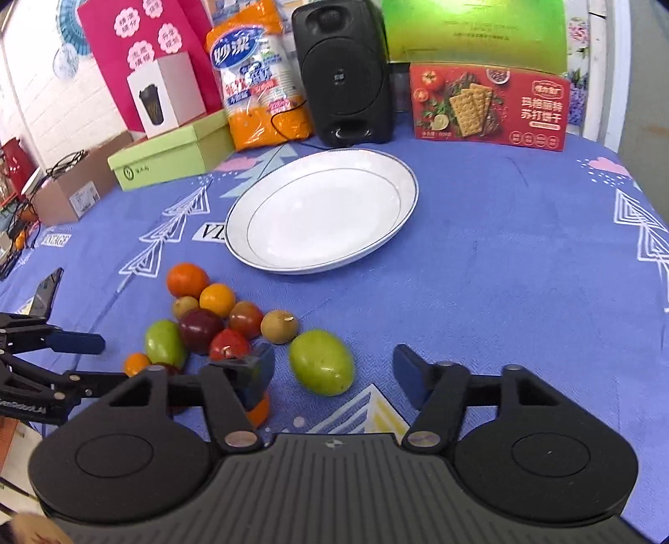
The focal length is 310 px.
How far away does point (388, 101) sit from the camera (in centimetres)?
37.5

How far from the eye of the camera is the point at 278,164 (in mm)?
437

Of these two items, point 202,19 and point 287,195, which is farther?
point 202,19

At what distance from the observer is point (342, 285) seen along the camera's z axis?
9.89 inches

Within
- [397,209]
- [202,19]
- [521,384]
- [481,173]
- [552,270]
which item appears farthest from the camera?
[202,19]

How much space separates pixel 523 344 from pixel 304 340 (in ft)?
0.47

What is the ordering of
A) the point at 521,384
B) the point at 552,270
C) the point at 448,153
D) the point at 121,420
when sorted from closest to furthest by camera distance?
the point at 121,420 → the point at 521,384 → the point at 552,270 → the point at 448,153

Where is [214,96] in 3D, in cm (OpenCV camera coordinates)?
(-24.0, -35.1, 51.9)

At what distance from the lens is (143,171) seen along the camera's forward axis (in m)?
0.51

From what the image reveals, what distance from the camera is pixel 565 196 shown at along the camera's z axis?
10.62 inches

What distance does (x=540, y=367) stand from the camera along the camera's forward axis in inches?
6.33

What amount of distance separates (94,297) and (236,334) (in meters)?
0.26

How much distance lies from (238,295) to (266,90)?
35.7cm

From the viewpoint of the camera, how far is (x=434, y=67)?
321mm

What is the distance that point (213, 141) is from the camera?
475mm

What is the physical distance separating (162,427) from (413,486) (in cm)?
5.2

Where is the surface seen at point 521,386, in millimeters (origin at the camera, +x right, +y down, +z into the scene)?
(54, 33, 75)

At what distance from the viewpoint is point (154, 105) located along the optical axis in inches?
17.56

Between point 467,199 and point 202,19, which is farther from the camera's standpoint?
point 202,19

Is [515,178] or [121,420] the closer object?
[121,420]

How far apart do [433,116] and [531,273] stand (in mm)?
260

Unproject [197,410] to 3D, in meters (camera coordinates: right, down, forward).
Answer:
(-0.089, 0.090, 0.175)

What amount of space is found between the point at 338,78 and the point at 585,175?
0.35 meters
